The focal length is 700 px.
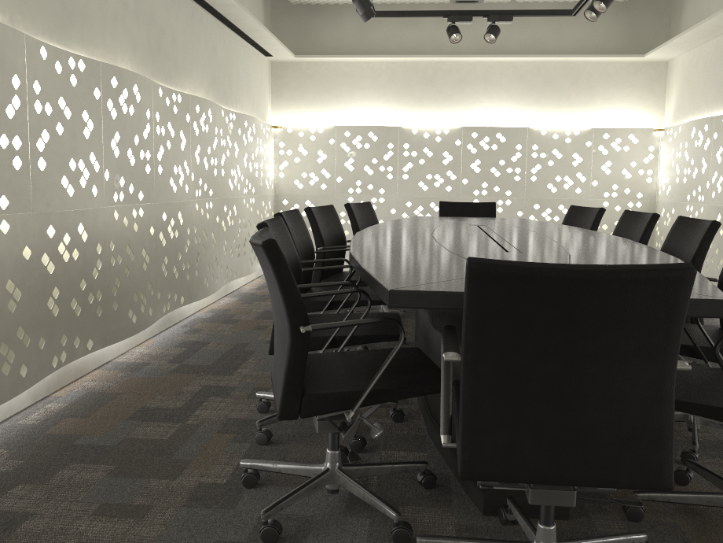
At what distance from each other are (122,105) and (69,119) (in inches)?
19.4

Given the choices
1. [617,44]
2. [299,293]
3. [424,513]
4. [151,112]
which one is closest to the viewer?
[299,293]

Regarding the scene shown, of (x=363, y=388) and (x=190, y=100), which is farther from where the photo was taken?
(x=190, y=100)

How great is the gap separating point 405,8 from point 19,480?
5.61m

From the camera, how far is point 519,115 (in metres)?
6.56

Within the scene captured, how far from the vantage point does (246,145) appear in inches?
222

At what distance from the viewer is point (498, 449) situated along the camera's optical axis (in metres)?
1.37

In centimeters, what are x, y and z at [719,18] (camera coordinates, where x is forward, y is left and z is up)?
(470, -242, 171)

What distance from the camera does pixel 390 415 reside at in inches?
103

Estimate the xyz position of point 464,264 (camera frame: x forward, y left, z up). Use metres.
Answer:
(2.05, -0.30, 0.02)

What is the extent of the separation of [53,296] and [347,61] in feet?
14.8

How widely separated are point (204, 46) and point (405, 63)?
2427 millimetres

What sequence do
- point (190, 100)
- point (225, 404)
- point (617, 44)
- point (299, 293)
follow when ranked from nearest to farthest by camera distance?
1. point (299, 293)
2. point (225, 404)
3. point (190, 100)
4. point (617, 44)

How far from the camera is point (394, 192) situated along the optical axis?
21.7ft

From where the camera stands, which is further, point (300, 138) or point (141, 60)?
point (300, 138)

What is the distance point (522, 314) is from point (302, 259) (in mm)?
2005

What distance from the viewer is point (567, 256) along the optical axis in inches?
90.4

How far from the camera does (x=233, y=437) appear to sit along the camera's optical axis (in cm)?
244

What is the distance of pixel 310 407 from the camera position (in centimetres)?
171

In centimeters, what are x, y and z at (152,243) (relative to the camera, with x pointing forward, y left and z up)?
(378, 113, 15)

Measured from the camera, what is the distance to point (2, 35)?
7.78ft

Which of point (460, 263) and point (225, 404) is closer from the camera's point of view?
point (460, 263)

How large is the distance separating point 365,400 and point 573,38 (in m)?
5.64
